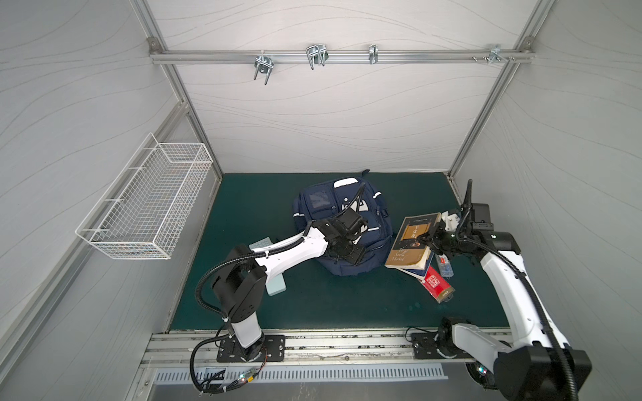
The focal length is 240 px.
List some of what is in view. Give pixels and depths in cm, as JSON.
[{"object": "red box", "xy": [440, 289], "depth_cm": 86.1}]
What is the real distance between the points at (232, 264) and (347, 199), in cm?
65.6
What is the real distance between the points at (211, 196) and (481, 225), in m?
1.122
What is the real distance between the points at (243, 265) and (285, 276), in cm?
42.0
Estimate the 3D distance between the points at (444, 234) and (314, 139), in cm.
68.5
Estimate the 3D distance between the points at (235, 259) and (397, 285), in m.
0.661
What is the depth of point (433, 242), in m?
0.685
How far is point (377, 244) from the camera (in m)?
0.908
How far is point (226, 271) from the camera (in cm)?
47.0
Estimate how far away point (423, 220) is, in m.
0.836
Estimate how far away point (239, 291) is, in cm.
45.2
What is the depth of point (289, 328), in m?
0.792
